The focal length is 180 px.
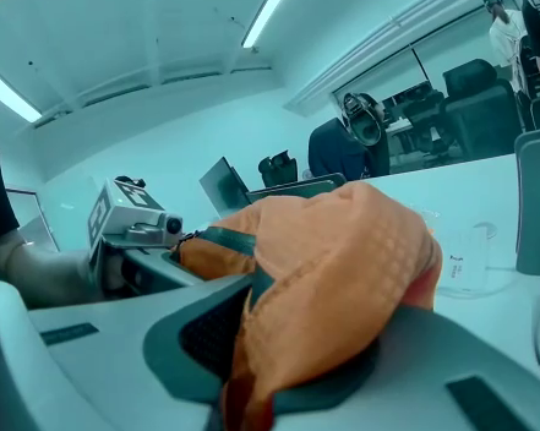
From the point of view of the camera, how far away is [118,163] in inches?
87.99

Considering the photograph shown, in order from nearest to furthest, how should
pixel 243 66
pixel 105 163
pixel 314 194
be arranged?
pixel 314 194 < pixel 105 163 < pixel 243 66

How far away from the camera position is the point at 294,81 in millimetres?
3176

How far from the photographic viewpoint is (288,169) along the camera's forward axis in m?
2.213

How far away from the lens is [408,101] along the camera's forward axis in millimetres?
1605

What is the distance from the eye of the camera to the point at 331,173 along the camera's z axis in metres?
1.284

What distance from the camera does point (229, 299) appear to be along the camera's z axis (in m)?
0.088

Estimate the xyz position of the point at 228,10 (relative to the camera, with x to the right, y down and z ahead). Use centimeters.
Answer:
(-58.1, -284.4, 159.8)

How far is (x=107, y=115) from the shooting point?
2.119 metres

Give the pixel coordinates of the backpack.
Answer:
(336, 257)

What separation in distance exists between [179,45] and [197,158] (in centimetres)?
185.2

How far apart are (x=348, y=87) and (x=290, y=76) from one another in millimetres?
1228

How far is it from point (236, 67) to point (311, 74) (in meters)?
1.555

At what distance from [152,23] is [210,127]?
5.814 ft

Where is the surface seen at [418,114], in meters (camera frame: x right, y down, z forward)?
(1.777, -1.109, 1.637)

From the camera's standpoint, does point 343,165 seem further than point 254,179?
No

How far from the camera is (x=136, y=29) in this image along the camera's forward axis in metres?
1.277

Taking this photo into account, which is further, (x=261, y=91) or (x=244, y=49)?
(x=261, y=91)

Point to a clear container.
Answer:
(469, 257)
